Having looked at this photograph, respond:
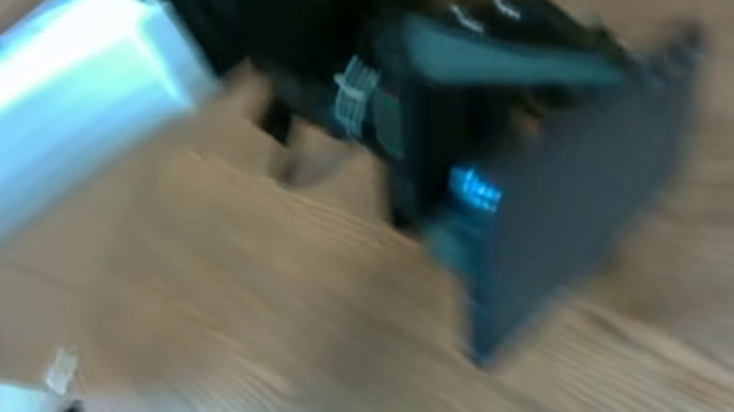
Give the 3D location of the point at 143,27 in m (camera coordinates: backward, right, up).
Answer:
(-0.271, -0.090, 0.072)

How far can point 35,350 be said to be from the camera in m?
0.888

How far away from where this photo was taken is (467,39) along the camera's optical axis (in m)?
0.238

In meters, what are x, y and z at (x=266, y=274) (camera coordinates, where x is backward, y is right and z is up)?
(-0.671, -0.101, -0.070)

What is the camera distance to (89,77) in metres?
0.269

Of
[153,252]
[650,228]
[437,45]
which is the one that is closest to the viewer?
[437,45]

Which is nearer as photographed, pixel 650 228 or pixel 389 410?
pixel 650 228

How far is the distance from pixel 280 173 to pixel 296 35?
42.0cm

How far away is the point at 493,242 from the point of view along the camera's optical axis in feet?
0.606

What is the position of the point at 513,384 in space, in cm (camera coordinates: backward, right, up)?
(-43.0, 9.9, -12.0)

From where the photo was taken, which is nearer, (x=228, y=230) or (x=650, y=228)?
(x=650, y=228)

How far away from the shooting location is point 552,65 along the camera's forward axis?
0.730 ft

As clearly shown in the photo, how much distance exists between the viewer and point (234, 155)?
80.6 centimetres

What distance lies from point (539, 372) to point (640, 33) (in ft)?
0.823

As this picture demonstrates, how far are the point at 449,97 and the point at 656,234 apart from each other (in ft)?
0.652

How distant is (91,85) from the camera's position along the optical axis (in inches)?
10.66

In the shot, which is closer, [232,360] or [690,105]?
[690,105]

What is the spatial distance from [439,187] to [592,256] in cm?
8.2

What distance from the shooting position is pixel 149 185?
949 mm

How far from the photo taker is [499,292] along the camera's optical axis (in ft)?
0.647

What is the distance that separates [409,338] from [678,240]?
8.46 inches

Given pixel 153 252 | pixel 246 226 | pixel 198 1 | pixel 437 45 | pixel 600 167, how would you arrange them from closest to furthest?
pixel 600 167 → pixel 437 45 → pixel 198 1 → pixel 246 226 → pixel 153 252

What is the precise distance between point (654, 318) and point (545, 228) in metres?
0.216
